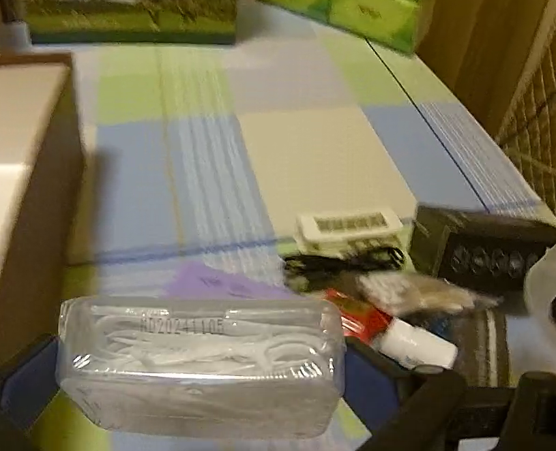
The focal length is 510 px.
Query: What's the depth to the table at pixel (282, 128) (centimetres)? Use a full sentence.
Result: The depth at the table at pixel (282, 128) is 52.0 cm.
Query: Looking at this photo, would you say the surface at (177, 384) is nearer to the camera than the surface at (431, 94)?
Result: yes
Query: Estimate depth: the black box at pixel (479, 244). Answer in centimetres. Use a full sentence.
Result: The distance from the camera to the black box at pixel (479, 244) is 35.0 cm.
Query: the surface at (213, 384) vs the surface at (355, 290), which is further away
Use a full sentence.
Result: When the surface at (213, 384) and the surface at (355, 290) are compared by camera distance, the farther is the surface at (355, 290).
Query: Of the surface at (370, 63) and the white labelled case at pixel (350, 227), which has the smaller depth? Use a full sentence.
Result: Checking the surface at (370, 63) against the white labelled case at pixel (350, 227), the one with less depth is the white labelled case at pixel (350, 227).
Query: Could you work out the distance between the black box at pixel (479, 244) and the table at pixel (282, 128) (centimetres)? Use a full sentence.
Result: A straight line from the black box at pixel (479, 244) to the table at pixel (282, 128) would be 24.9 cm long.
